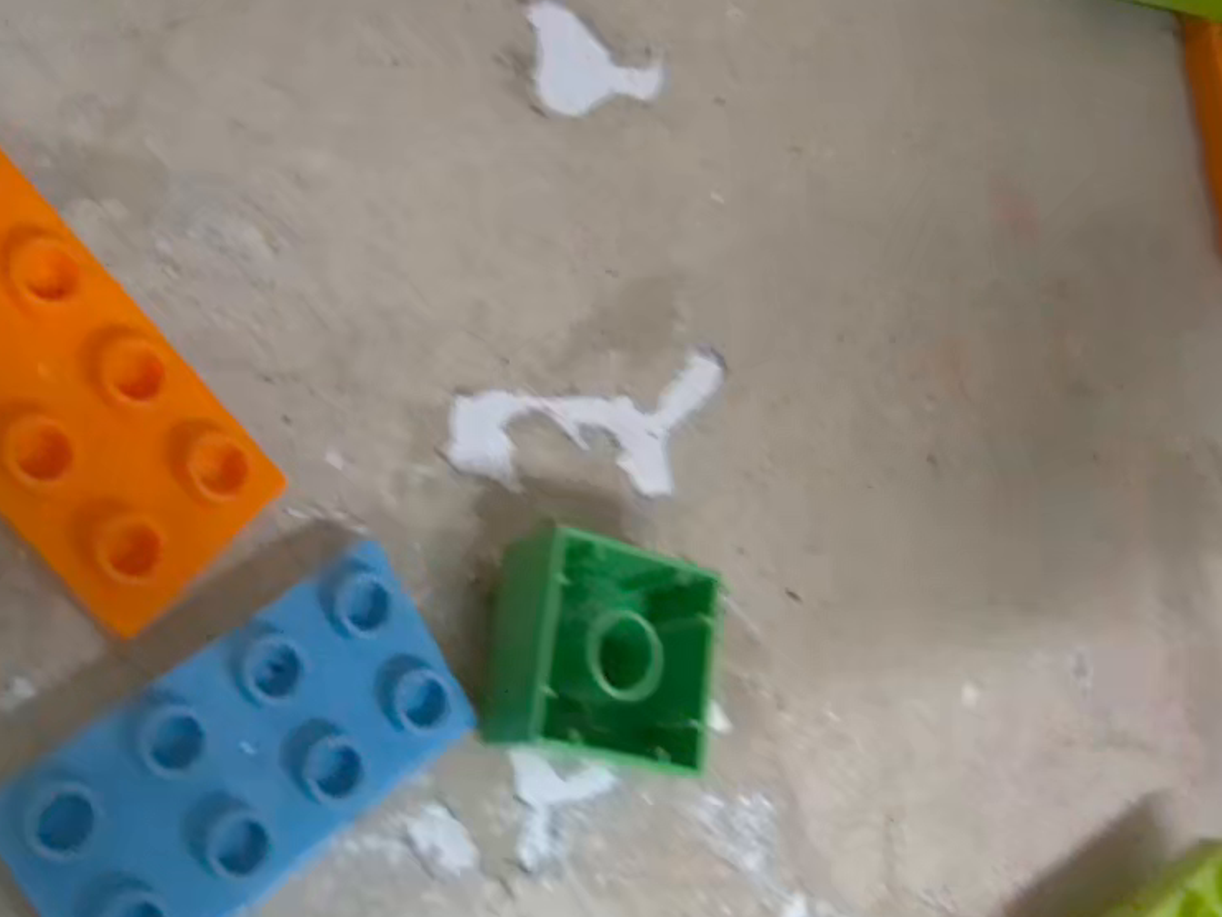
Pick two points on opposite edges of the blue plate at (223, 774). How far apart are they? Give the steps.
Real size ≈ 3.1 cm
Edges: (166, 671), (300, 868)
Size in the image = √((300 - 166)² + (868 - 671)²) = 238 px
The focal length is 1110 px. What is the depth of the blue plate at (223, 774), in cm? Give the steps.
Distance = focal length · real size / size in the image = 1110 · 3.1 / 238 = 14.5 cm
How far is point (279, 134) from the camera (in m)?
0.179
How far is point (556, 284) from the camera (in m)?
0.201
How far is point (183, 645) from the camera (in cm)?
16.2
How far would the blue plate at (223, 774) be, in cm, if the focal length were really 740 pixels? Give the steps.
Distance = focal length · real size / size in the image = 740 · 3.1 / 238 = 9.6 cm
